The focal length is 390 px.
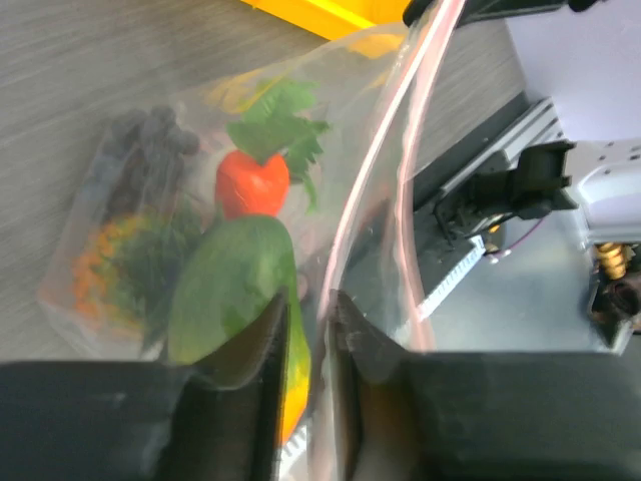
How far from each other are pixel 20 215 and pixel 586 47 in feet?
2.688

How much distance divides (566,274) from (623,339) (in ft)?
0.855

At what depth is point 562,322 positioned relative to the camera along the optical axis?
2.425 feet

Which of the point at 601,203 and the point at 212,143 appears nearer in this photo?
the point at 212,143

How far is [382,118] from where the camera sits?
0.389ft

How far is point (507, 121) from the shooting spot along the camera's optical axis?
675 mm

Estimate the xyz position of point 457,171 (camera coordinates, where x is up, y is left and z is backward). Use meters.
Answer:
(0.107, -0.205, -0.593)

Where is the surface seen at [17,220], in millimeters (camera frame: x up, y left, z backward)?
(16, 231, -295)

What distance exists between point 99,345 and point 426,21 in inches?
13.11

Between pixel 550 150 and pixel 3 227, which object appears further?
pixel 550 150

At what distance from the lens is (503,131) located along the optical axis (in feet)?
2.187

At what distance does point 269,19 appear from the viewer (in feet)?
1.366

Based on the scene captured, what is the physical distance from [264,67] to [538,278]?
58.6 centimetres

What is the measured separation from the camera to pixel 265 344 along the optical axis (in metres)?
0.088

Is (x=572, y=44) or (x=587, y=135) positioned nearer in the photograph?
(x=572, y=44)

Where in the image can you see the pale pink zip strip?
[367,163]

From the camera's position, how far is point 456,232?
564 mm

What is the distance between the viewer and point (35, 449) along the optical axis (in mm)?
28
